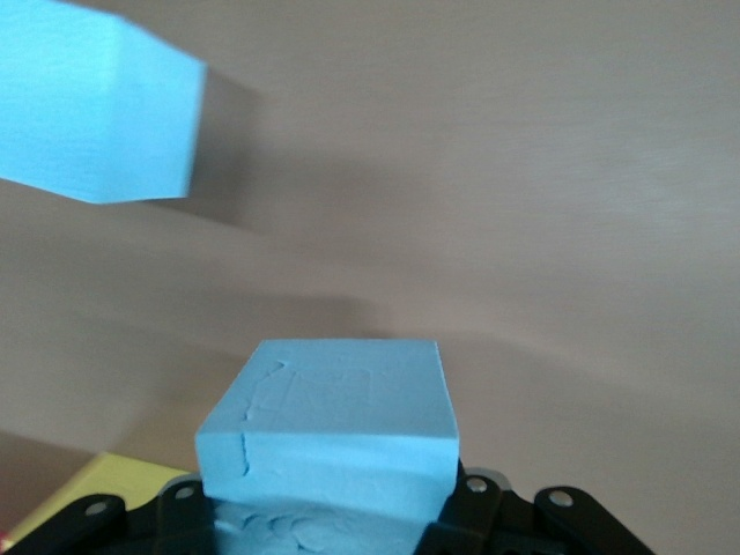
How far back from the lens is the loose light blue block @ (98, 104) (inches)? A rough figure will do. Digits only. 5
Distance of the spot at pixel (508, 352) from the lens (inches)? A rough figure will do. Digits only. 8
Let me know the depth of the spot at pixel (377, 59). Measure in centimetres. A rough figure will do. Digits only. 19
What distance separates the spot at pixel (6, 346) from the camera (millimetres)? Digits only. 232
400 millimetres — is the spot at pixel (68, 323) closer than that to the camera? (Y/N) Y
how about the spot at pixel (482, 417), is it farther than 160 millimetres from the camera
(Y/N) Y
